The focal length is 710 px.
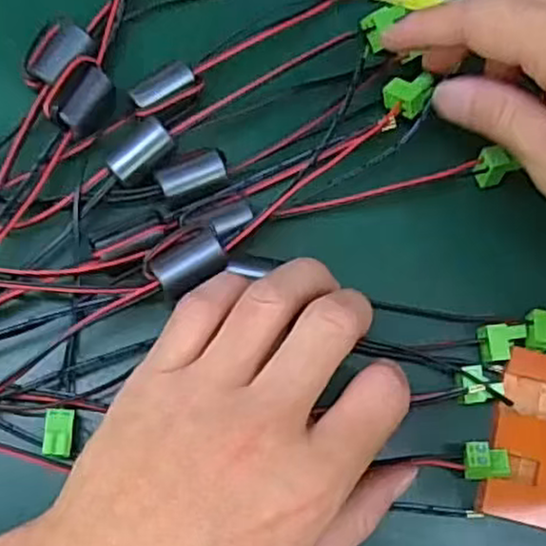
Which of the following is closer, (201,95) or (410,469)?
(410,469)

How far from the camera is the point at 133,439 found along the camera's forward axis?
9.21 inches

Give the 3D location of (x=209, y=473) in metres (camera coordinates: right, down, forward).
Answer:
(-0.020, 0.064, 0.221)

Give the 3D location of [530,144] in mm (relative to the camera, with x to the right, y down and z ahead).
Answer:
(94, -46, 269)

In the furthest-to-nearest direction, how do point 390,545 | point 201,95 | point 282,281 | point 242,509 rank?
point 201,95 > point 390,545 > point 282,281 > point 242,509

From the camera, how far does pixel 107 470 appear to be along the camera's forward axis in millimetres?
232

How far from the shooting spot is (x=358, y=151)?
1.055ft

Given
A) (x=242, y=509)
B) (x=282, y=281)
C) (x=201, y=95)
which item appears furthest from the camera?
(x=201, y=95)

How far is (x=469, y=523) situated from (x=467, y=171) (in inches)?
6.05

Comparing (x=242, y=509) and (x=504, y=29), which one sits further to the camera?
(x=504, y=29)

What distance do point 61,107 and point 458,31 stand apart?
0.516ft

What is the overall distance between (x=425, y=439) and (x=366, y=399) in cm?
7.5

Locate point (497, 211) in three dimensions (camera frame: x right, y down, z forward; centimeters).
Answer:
(10.2, -2.7, 33.0)

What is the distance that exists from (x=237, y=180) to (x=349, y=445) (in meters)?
0.134

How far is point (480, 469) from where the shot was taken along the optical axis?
0.278 m

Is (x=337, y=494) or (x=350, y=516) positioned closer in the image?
(x=337, y=494)

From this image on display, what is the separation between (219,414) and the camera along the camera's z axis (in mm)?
229

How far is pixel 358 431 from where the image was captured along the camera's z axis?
23.1 centimetres

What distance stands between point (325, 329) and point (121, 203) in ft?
0.376

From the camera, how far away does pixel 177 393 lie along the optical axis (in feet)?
0.776

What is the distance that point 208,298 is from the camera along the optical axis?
0.251 m

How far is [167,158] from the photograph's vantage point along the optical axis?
0.302 metres

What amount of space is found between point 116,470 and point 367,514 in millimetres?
97
